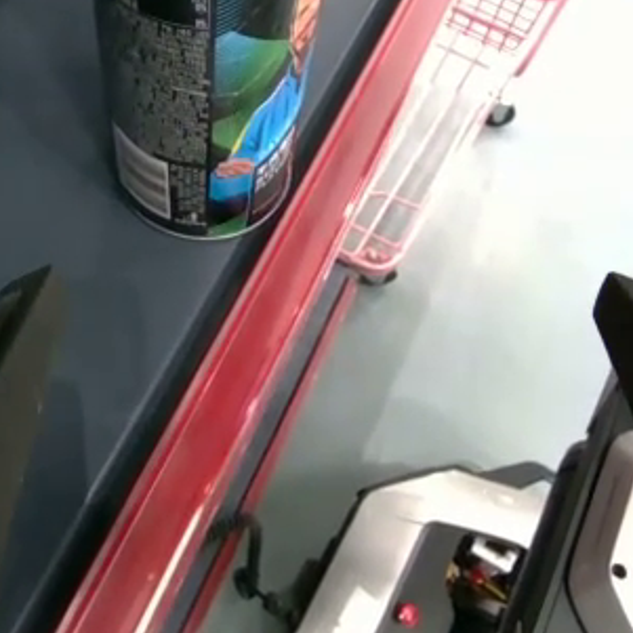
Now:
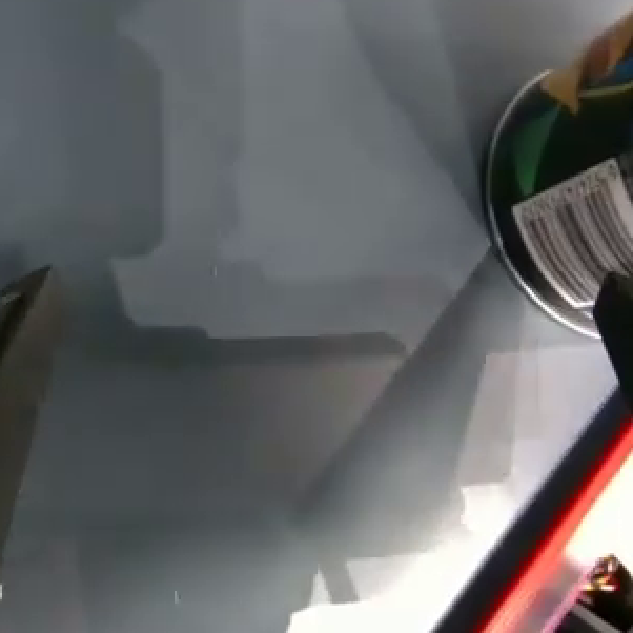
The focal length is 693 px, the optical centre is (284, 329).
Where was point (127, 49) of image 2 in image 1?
out of view
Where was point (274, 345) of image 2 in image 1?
[16, 273]
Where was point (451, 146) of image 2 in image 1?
[108, 149]
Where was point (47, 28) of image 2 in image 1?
out of view
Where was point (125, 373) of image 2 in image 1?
out of view
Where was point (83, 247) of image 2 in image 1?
out of view
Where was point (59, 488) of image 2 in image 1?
out of view
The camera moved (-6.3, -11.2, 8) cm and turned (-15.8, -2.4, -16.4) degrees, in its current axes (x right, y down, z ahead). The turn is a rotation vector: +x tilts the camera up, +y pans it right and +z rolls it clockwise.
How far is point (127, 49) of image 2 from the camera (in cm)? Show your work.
Same point in image 1: out of view, so can't triangulate
Estimated depth: about 15.1 cm
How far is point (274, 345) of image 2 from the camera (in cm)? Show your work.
Same point in image 1: (16, 273)
Lens distortion: small
With the camera's turn undone = (16, 273) rotated by (15.8, 2.4, 16.4) degrees = (86, -1)
Parallax in y = -1 - 345 = -346 px
Pixels from centre = -1 - 329 = -330 px
Depth = (focal length * move down - pixels from centre * move ahead) / parallax = (693 * (-11.2) - (-330) * 8) / (-346) = (-7761.6 - (-2640)) / (-346) = -5121.6 / (-346) = 14.8 cm
